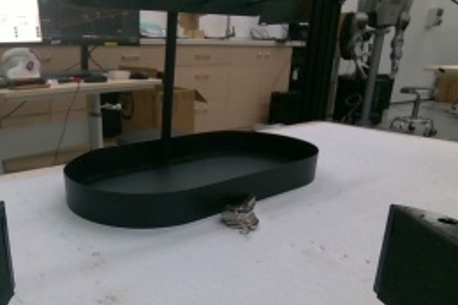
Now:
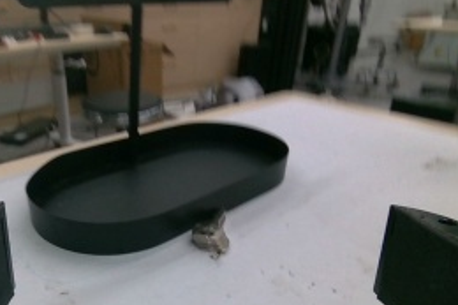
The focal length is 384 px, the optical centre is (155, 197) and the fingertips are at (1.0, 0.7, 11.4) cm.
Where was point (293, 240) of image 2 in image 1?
[324, 223]
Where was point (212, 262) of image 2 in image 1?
[241, 236]
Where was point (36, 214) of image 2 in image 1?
[72, 191]
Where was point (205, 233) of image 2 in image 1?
[234, 211]
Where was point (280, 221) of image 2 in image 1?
[311, 209]
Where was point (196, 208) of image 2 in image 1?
[226, 194]
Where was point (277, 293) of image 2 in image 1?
[308, 261]
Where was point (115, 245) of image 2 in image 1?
[146, 220]
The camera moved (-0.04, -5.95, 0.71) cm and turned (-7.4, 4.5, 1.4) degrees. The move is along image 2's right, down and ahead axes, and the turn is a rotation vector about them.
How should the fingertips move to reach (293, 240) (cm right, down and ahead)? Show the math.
Match in image 1: (324, 223)
Lens distortion: small
Without the rotation = (324, 223) rotated by (7.4, -4.5, -1.4) degrees = (289, 170)
Shift in y = 170 − 240 = -70 px
Pixels from centre = 170 − 197 = -27 px
Depth = (focal length × move down − pixels from centre × move ahead) ÷ shift = (384 × (-5.95) − (-27) × 0.71) ÷ (-70) = (-2284.8 − (-19.17)) ÷ (-70) = -2265.63 ÷ (-70) = 32.4 cm
Right of the camera = (x − centre x) × depth ÷ focal length = (293 − 155) × 32.4 ÷ 384 = 11.6 cm
Down from the camera = (y − centre y) × depth ÷ focal length = (240 − 197) × 32.4 ÷ 384 = 3.6 cm
Offset = (right, down, depth) − fingertips = (11.6, 3.6, 32.4) − (1.0, 0.7, 11.4) = (10.6, 2.9, 21.0) cm
Between the fingers? no
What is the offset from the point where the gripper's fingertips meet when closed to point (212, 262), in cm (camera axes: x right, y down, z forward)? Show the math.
Match in image 1: (241, 236)
Lens distortion: small
Without the rotation = (241, 236) rotated by (7.4, -4.5, -1.4) degrees = (210, 184)
Shift in y = 184 − 262 = -78 px
Pixels from centre = 184 − 197 = -13 px
Depth = (focal length × move down − pixels from centre × move ahead) ÷ shift = (384 × (-5.95) − (-13) × 0.71) ÷ (-78) = (-2284.8 − (-9.23)) ÷ (-78) = -2275.57 ÷ (-78) = 29.2 cm
Right of the camera = (x − centre x) × depth ÷ focal length = (212 − 155) × 29.2 ÷ 384 = 4.3 cm
Down from the camera = (y − centre y) × depth ÷ focal length = (262 − 197) × 29.2 ÷ 384 = 4.9 cm
Offset = (right, down, depth) − fingertips = (4.3, 4.9, 29.2) − (1.0, 0.7, 11.4) = (3.3, 4.2, 17.8) cm
Between the fingers? no
